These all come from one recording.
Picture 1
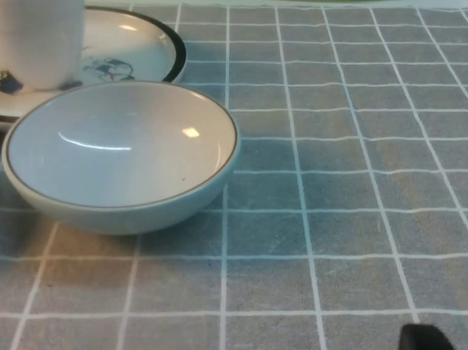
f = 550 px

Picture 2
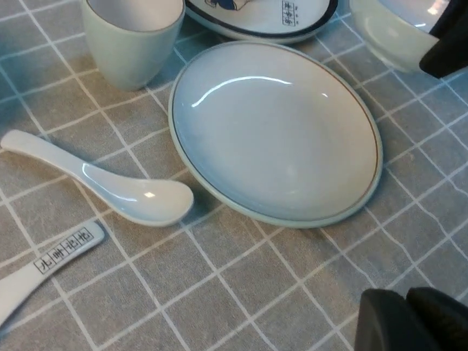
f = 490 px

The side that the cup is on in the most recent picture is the left.
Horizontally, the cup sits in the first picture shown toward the left.
